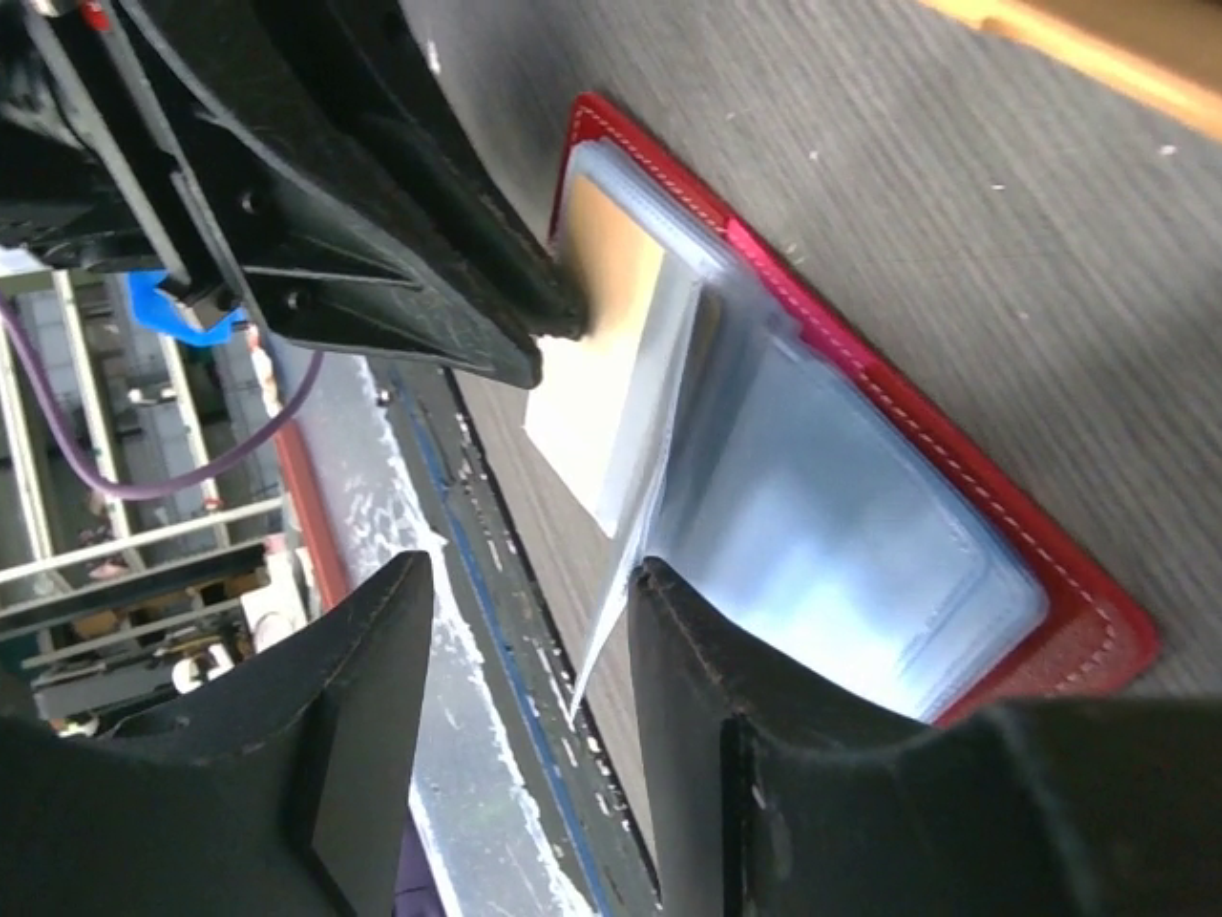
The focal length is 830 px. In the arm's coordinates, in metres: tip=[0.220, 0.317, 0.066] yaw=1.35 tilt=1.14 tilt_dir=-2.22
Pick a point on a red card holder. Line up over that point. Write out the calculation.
Red card holder: pixel (1089, 650)
Where the gripper would land: (717, 512)
Gap right in the image ≈ 0.067 m
Gap up in the image ≈ 0.011 m (measured parallel to the ground, though from here the point appears below the landing spot)
Image right, in the arm's axes = (cos(yaw), sin(yaw)) = (cos(1.35), sin(1.35)) = (0.219, 0.976)
Image up, in the arm's axes = (-sin(yaw), cos(yaw)) = (-0.976, 0.219)
Move = gap right * image right + gap up * image up = 0.067 * (0.219, 0.976) + 0.011 * (-0.976, 0.219) = (0.004, 0.068) m
Target = tip + move = (0.220, 0.317) + (0.004, 0.068) = (0.224, 0.385) m
Length of the move = sqrt(0.004^2 + 0.068^2) = 0.068 m
Lined up before moving (within 0.02 m)? 0.068 >= 0.02, so no
